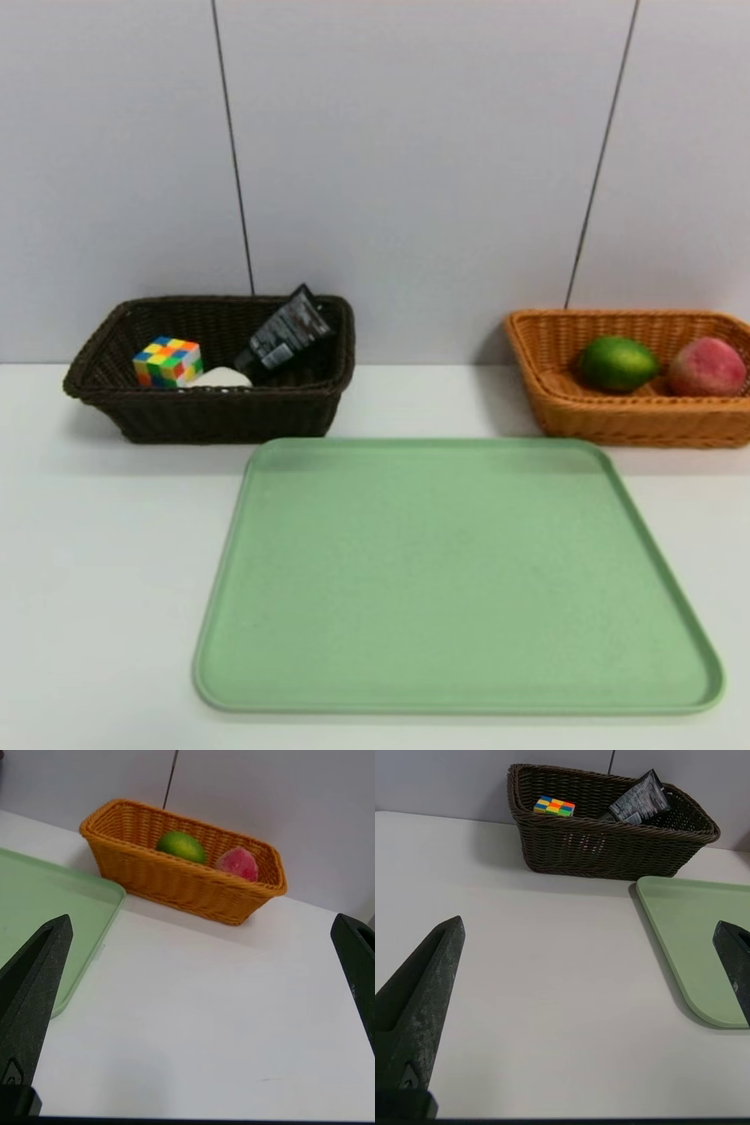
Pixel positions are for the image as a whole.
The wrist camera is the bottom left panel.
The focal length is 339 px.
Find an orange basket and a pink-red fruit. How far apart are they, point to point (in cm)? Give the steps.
Orange basket: at (180, 885), depth ≈ 46.8 cm
Pink-red fruit: at (236, 864), depth ≈ 50.5 cm
Gap in the image plane ≈ 9.4 cm
Depth gap = 50.5 − 46.8 = 3.7 cm
Straight-line distance = √(gap in the image plane² + depth gap²) = √(9.4² + 3.7²) = 10.1 cm
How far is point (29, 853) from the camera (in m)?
0.529
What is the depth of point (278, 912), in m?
0.581
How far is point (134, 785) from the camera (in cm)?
56.9
